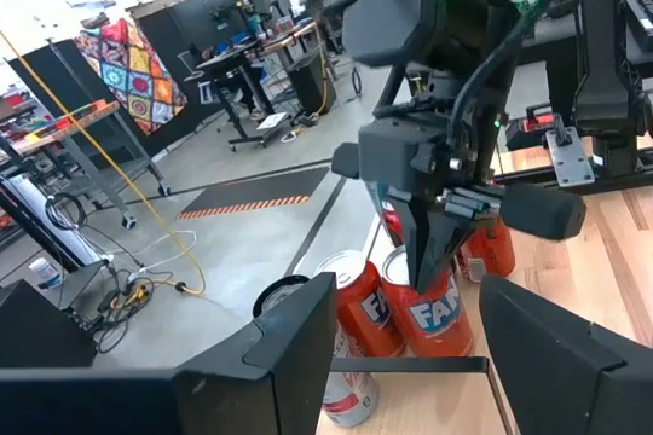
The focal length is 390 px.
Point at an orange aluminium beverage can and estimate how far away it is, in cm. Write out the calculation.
Pixel: (431, 315)
Endpoints: (392, 315), (457, 292)
Size in pixels = sqrt((457 - 392)**2 + (315 - 292)**2) = 69 px
Actual size ~ 6.3 cm
Distance from the camera = focal length * actual size / size in pixels = 390 * 6.3 / 69 = 35.6 cm
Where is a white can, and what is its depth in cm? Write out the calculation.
Pixel: (40, 266)
Endpoints: (36, 260), (55, 285)
Size in pixels = sqrt((55 - 36)**2 + (285 - 260)**2) = 31 px
Actual size ~ 21.6 cm
Distance from the camera = focal length * actual size / size in pixels = 390 * 21.6 / 31 = 271.7 cm
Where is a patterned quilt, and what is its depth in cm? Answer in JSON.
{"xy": [113, 46], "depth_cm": 483.7}
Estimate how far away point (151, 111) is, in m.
5.259
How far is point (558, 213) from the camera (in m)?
0.220
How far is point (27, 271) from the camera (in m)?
3.170
